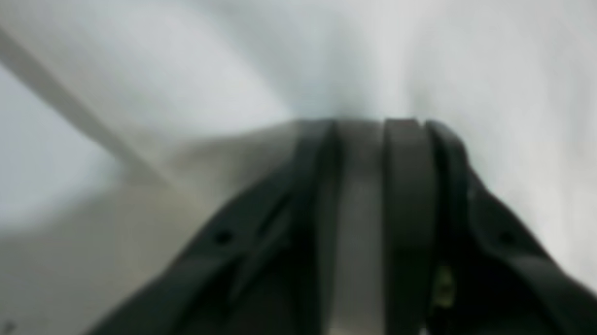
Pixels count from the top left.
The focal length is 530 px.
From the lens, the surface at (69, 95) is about 10.6 centimetres away.
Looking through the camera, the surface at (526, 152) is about 13.1 centimetres away.
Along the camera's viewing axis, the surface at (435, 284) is 9.1 centimetres out.
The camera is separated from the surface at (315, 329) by 9.8 centimetres.
